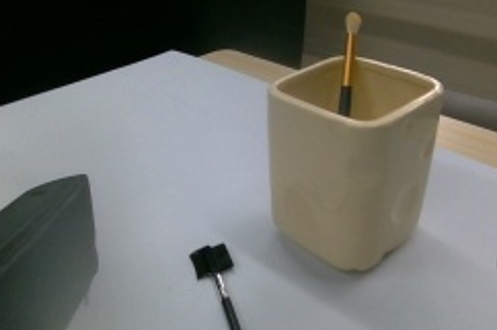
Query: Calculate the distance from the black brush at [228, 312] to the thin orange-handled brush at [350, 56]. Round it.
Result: 0.18 m.
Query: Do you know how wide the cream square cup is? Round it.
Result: 0.10 m.
